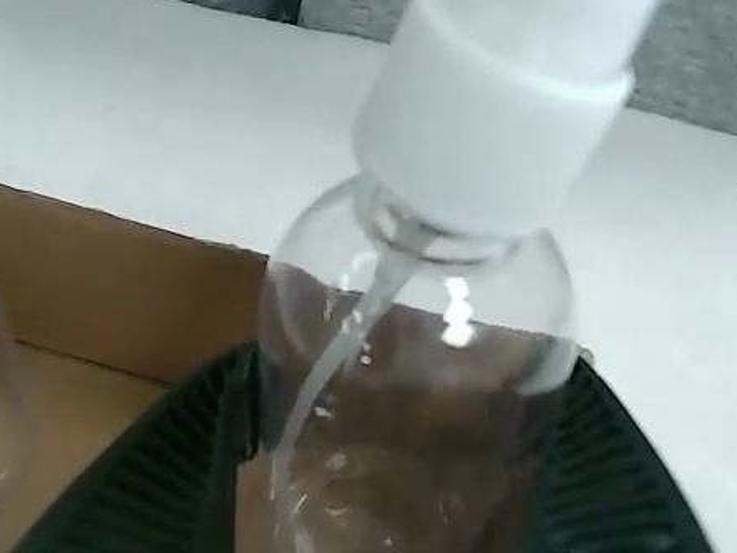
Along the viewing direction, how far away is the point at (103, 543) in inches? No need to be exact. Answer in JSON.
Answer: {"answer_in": 3}
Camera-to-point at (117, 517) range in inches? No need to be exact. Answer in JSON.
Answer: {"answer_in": 3}
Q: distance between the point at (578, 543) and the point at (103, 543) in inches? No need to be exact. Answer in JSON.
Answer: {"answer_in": 2}
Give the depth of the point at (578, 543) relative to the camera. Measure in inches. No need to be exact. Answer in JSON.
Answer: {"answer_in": 3}
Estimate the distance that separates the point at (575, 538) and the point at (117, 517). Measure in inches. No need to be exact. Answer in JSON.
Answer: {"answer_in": 2}
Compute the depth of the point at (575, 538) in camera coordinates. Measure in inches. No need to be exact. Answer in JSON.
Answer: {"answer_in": 3}
